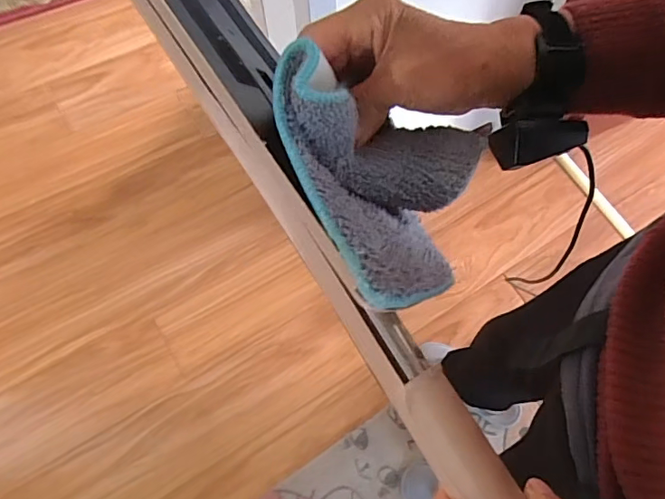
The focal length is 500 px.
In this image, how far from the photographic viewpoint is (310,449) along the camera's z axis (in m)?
1.18

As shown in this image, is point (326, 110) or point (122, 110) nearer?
point (326, 110)

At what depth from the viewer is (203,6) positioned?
364 millimetres

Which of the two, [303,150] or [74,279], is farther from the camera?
[74,279]

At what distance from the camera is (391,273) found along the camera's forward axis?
10.82 inches

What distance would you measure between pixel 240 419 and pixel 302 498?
0.732ft

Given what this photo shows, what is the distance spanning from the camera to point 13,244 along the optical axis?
1.28m

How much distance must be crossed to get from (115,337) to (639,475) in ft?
3.90

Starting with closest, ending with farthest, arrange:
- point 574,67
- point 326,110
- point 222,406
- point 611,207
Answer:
point 326,110, point 574,67, point 222,406, point 611,207

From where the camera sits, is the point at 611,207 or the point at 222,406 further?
the point at 611,207

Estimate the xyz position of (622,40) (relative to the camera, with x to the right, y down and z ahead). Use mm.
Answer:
(186, -134, 299)

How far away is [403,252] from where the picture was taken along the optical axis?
0.30m

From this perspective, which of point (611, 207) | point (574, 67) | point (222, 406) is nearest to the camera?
point (574, 67)

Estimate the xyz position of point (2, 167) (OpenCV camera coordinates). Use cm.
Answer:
(-77.2, -19.7, 133.2)

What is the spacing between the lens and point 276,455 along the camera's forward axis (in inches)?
46.08

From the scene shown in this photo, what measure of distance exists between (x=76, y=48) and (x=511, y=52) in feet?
4.61

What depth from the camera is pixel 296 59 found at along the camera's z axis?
28.5 centimetres

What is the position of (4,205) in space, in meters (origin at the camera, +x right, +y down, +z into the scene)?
(-0.749, -0.104, 1.303)

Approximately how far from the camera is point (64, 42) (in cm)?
141.2

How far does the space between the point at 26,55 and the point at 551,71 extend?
1472 millimetres

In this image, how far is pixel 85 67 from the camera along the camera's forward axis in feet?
4.62

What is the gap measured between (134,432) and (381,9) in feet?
3.66

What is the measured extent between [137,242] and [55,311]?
0.740 ft
